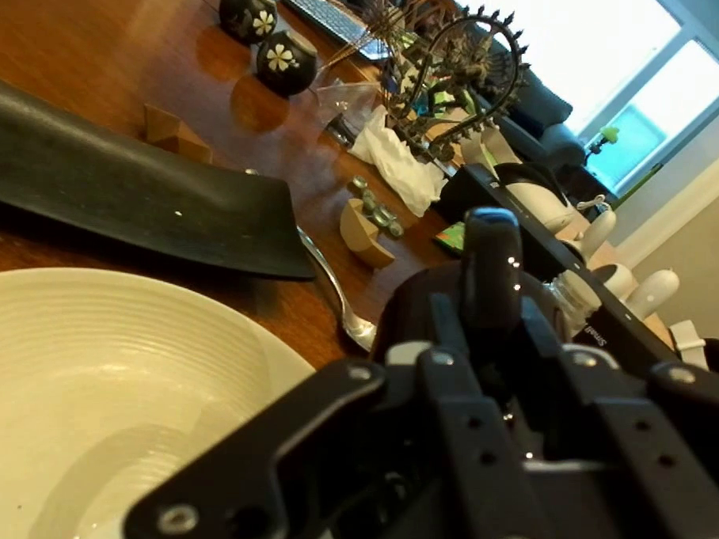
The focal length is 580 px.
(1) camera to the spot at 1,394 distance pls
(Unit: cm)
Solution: 20.7
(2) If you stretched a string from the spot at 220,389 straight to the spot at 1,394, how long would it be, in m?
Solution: 0.093
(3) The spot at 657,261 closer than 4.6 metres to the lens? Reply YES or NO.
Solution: YES
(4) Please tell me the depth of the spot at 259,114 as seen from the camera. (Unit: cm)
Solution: 58.0
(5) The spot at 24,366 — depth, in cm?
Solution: 21.7
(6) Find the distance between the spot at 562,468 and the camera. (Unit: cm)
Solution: 9.6
